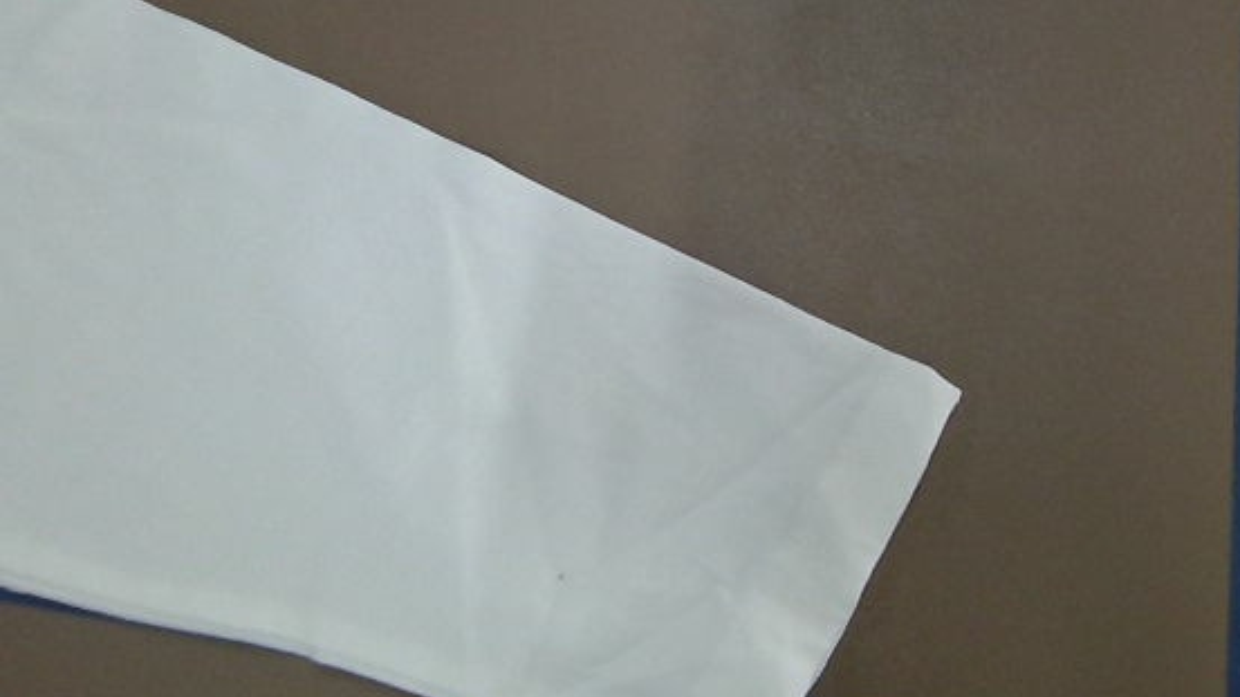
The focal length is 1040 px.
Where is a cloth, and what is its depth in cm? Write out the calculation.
Position in the image: (355, 404)
Opposite edges: (265, 643), (484, 157)
Size in pixels = √((484 − 265)² + (643 − 157)²) = 533 px
Actual size ≈ 14.7 cm
Distance from the camera = focal length × actual size ÷ size in pixels = 1040 × 14.7 ÷ 533 = 28.7 cm
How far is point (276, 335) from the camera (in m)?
0.296
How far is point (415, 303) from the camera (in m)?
0.297
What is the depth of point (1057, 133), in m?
0.304
